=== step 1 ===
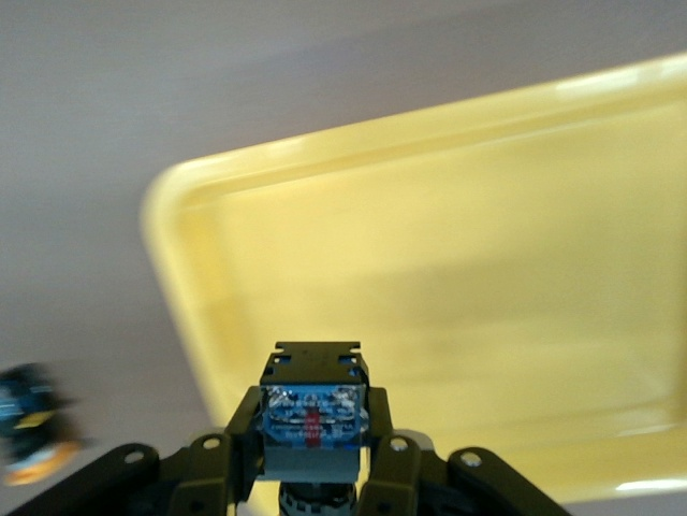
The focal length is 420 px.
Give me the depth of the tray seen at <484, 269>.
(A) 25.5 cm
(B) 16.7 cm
A
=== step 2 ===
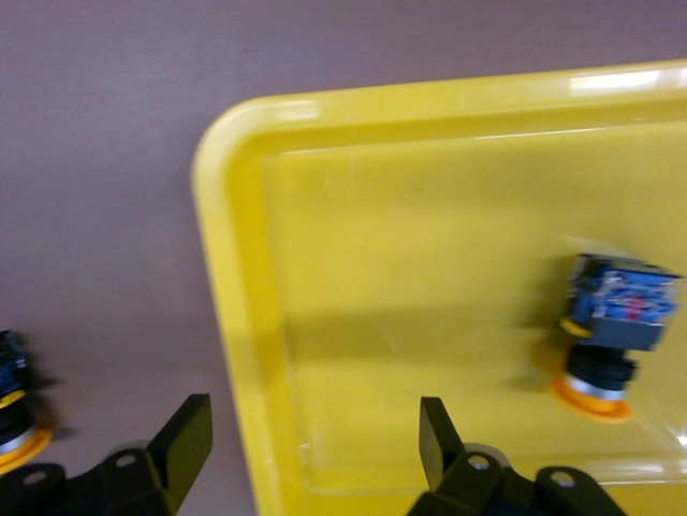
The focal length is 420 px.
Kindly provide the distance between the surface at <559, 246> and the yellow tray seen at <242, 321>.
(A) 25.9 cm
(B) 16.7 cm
B
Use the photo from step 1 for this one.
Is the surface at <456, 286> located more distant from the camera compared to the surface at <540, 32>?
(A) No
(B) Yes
B
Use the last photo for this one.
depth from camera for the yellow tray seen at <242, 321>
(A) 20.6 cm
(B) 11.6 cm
A
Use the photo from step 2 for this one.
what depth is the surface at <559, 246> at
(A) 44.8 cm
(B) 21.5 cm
B
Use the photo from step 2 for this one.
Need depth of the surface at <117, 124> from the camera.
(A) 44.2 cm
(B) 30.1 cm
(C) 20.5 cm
C
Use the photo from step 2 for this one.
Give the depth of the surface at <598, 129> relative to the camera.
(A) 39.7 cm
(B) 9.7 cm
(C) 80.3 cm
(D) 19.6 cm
D
